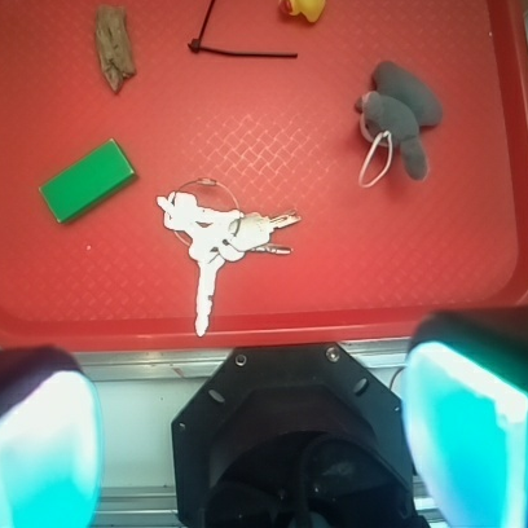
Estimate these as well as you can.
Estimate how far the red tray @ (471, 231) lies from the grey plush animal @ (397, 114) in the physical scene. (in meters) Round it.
~0.10 m
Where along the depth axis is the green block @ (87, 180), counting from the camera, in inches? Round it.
Depth: 12 in.
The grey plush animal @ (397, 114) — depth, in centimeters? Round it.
Depth: 30 cm.
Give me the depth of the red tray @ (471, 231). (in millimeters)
318 mm or so.
